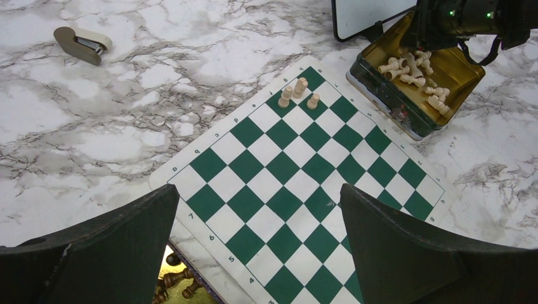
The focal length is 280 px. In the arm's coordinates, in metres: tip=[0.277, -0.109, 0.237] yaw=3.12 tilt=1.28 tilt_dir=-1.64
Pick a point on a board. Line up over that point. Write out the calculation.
Board: pixel (260, 173)
Spot straight below the gripper: (235, 237)
Gap right in the image ≈ 0.029 m
Gap up in the image ≈ 0.087 m
Image right, in the arm's axes = (cos(yaw), sin(yaw)) = (cos(3.12), sin(3.12)) = (-1.000, 0.022)
Image up, in the arm's axes = (-sin(yaw), cos(yaw)) = (-0.022, -1.000)
Move = gap right × image right + gap up × image up = 0.029 × (-1.000, 0.022) + 0.087 × (-0.022, -1.000) = (-0.031, -0.086) m
New position = tip + move = (0.277, -0.109) + (-0.031, -0.086) = (0.246, -0.195) m
Distance to move = √((-0.031)² + (-0.086)²) = 0.091 m
Already lined up (within 0.02 m)? 0.091 ≥ 0.02, so no
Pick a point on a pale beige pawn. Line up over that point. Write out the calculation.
Pale beige pawn: pixel (288, 91)
Spot straight below the gripper: (235, 237)
Gap right in the image ≈ 0.064 m
Gap up in the image ≈ 0.202 m
Image right, in the arm's axes = (cos(yaw), sin(yaw)) = (cos(3.12), sin(3.12)) = (-1.000, 0.022)
Image up, in the arm's axes = (-sin(yaw), cos(yaw)) = (-0.022, -1.000)
Move = gap right × image right + gap up × image up = 0.064 × (-1.000, 0.022) + 0.202 × (-0.022, -1.000) = (-0.068, -0.201) m
New position = tip + move = (0.277, -0.109) + (-0.068, -0.201) = (0.209, -0.310) m
Distance to move = √((-0.068)² + (-0.201)²) = 0.212 m
Already lined up (within 0.02 m)? 0.212 ≥ 0.02, so no
